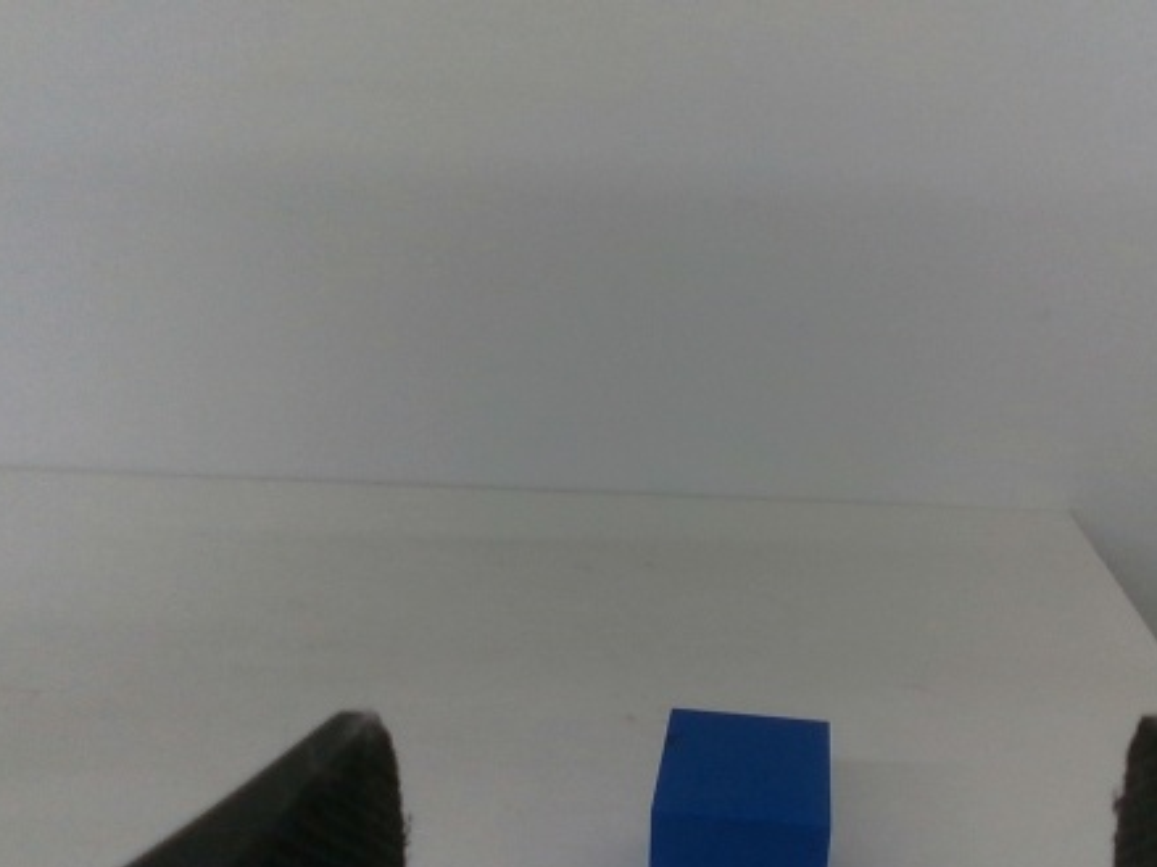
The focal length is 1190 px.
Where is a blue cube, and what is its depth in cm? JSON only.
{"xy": [741, 805], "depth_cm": 32.9}
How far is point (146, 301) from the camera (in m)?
0.63
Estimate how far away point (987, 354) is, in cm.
63.3
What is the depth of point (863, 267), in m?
0.62
